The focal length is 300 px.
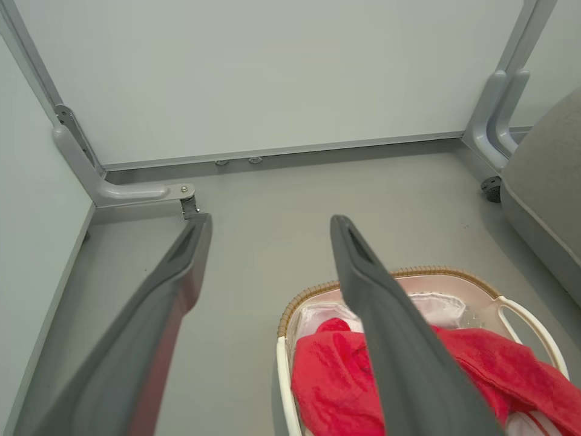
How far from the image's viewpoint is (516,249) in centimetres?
64.2

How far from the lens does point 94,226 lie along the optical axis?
0.64 metres

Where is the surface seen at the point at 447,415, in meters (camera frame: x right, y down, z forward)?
(0.027, 0.034, 0.053)

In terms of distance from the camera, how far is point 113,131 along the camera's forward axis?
23.91 inches

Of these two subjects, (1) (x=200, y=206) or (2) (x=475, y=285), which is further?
(1) (x=200, y=206)

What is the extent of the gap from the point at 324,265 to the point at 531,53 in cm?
67.6

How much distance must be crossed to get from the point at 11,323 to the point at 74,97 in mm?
433

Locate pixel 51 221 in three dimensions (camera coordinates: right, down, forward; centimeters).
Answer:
(-38.6, 0.6, 44.0)

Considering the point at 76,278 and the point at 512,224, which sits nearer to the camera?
the point at 76,278

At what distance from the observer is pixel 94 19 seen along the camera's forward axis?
45.6 centimetres

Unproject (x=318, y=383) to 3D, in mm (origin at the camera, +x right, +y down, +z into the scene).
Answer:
(29, 176, 323)

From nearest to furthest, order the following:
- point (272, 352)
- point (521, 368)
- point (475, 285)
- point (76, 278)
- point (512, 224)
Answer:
point (521, 368) → point (475, 285) → point (272, 352) → point (76, 278) → point (512, 224)

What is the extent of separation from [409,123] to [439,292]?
46.5 cm

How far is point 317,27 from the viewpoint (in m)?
0.55

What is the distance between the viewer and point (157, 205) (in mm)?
686

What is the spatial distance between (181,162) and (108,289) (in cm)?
33.0

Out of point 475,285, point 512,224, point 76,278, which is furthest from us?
point 512,224

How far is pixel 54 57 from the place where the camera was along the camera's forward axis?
48.1cm

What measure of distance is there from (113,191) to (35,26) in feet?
1.03

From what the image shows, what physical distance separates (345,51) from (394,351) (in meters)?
0.65

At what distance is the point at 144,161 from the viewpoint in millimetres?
680

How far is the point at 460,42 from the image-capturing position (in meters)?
0.63
